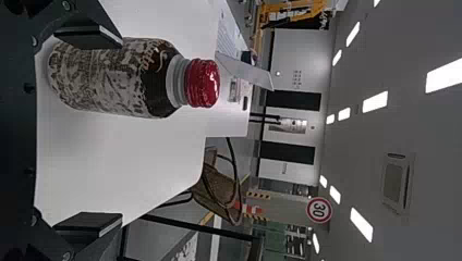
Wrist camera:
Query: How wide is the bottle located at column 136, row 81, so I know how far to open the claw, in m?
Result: About 0.059 m.
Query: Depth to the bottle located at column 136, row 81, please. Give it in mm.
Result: About 168 mm.
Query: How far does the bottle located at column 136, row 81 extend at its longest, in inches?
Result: About 5.2 in.
